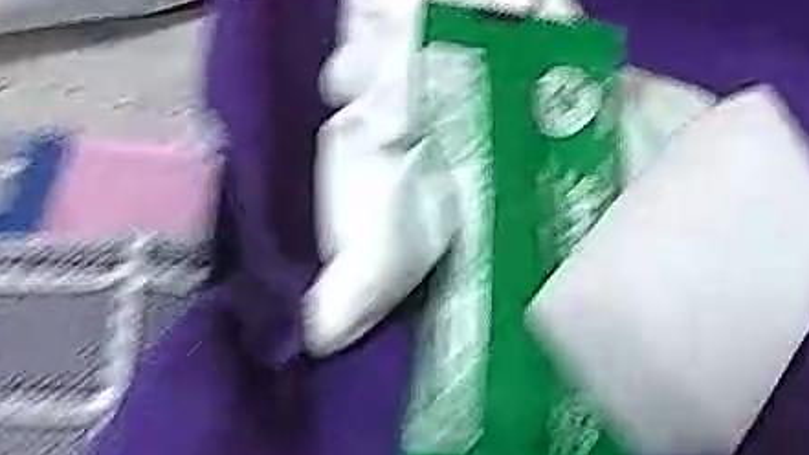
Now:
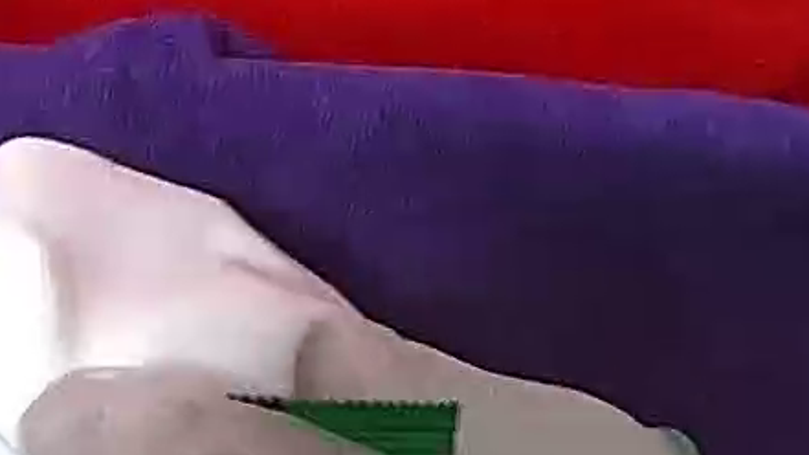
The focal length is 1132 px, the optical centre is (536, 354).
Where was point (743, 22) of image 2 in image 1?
out of view
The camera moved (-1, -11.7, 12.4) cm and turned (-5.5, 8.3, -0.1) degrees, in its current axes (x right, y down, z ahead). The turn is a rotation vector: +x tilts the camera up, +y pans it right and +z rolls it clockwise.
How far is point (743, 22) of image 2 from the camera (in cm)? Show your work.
Match in image 1: out of view, so can't triangulate
Depth by eye ≈ 21.5 cm
